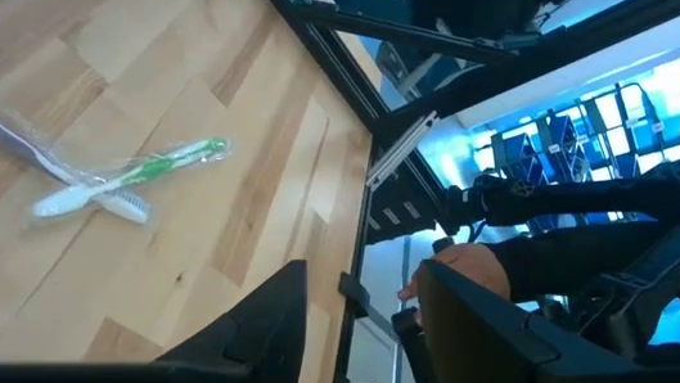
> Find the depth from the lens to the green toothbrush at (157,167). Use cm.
31.9 centimetres
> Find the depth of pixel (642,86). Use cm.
425.7 centimetres
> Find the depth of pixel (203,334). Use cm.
6.5 centimetres
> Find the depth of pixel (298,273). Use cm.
9.4 centimetres
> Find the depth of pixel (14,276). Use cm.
22.2 centimetres
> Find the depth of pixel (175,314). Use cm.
29.4 centimetres
